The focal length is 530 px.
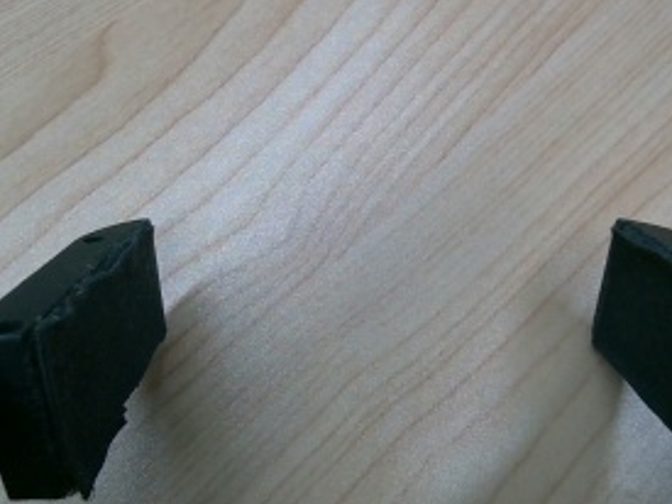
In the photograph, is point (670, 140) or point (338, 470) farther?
point (670, 140)

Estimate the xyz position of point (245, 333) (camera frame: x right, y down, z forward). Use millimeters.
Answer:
(-17, 16, 100)

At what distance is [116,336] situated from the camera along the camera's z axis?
0.076m

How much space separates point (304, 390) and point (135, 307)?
0.109 ft

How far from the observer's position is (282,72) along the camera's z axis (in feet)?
0.415

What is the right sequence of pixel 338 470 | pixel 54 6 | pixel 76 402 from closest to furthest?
pixel 76 402 < pixel 338 470 < pixel 54 6

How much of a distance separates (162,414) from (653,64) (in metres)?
0.135

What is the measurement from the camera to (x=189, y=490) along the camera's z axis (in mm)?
89

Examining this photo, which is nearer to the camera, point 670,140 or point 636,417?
point 636,417

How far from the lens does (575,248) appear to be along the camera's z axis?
10.7cm

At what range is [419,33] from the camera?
0.431 feet

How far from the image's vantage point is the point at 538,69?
0.415 feet

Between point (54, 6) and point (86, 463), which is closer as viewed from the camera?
point (86, 463)

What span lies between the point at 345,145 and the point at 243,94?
0.028m

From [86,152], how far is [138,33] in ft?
0.118

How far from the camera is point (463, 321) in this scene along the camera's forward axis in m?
0.101

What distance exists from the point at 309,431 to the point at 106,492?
0.036 metres

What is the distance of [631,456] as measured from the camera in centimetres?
9.0

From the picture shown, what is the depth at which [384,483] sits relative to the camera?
8.9cm

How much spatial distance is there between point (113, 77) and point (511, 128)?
93 mm

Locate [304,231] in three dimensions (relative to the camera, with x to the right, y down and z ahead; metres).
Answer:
(-0.006, -0.004, 0.109)

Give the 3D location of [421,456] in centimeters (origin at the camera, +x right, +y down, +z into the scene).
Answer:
(1.5, 3.5, 9.1)

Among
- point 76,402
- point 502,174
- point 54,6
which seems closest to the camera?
point 76,402
